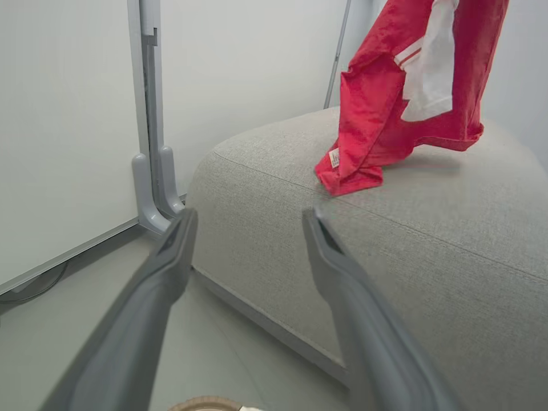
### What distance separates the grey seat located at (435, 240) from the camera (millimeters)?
That's 296 mm.

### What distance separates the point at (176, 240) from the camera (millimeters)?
That's 86 mm.

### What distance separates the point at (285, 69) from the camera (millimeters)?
That's 1018 mm.

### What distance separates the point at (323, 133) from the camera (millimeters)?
That's 477 mm.

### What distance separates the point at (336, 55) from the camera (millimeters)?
That's 1359 mm.

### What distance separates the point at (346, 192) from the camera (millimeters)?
That's 343 mm.

